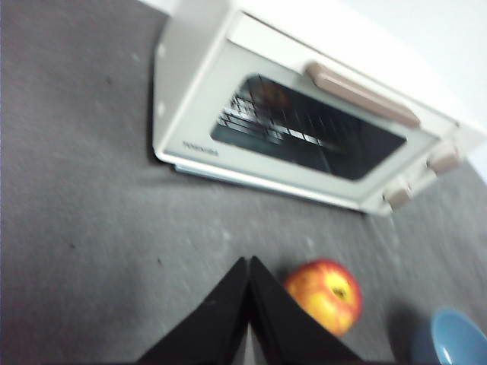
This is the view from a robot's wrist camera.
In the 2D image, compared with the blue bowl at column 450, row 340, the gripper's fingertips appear higher.
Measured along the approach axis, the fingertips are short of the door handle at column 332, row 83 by 20.0 cm.
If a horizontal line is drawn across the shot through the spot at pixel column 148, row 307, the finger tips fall above it.
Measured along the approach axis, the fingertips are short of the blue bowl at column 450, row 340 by 22.8 cm.
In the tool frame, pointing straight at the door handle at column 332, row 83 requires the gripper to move up.
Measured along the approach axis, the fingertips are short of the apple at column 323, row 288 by 16.5 cm.
